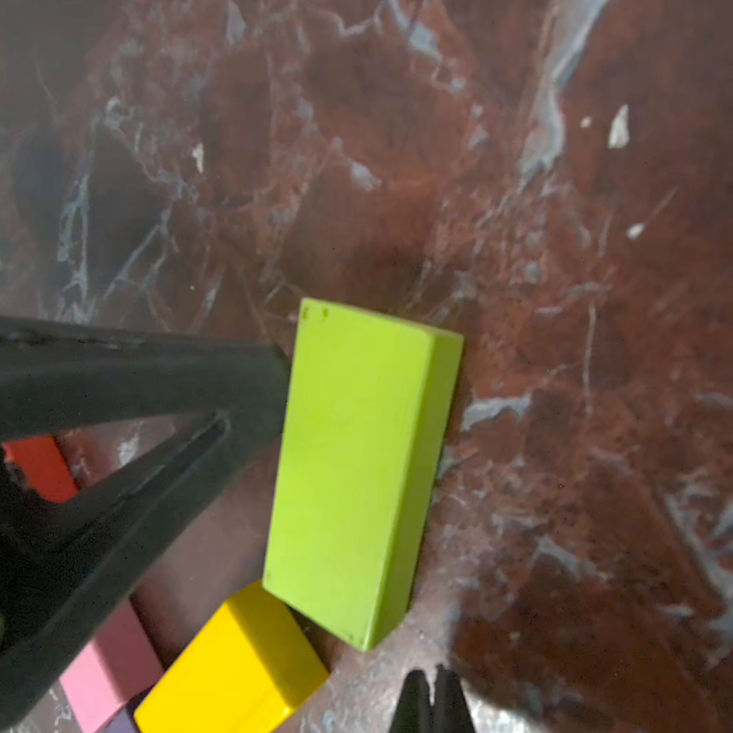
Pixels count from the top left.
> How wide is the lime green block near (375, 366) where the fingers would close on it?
3.2 cm
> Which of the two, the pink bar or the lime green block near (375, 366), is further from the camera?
the pink bar
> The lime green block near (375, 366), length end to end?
6.0 cm
